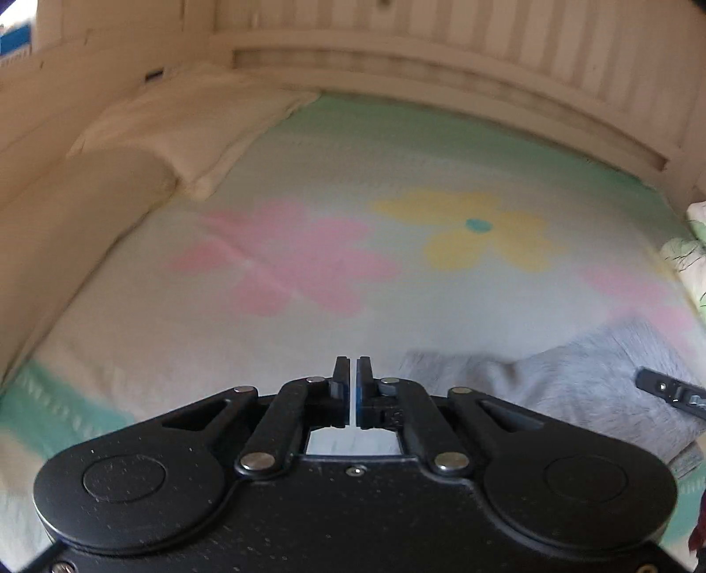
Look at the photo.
The camera sees pixel (442, 126) at a depth of 82.8 centimeters.
Comparing pixel (587, 367) with pixel (556, 316), the nearer to the camera is pixel (587, 367).
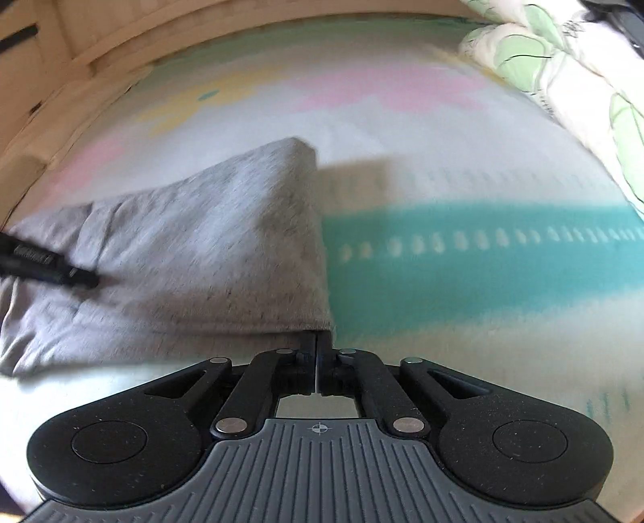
The camera sees pixel (423, 378) at a depth of 7.6 centimeters.
Comparing pixel (554, 199) with pixel (294, 77), the nearer to the camera is pixel (554, 199).
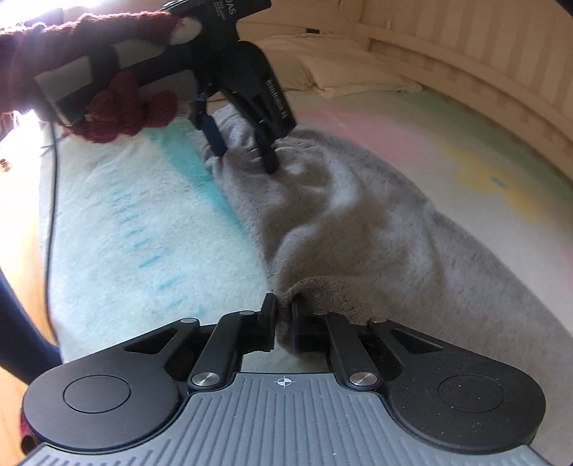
The camera sees pixel (458, 261) at a depth of 21.2 centimeters.
Comparing pixel (479, 136) with pixel (116, 227), the nearer to the camera is pixel (116, 227).
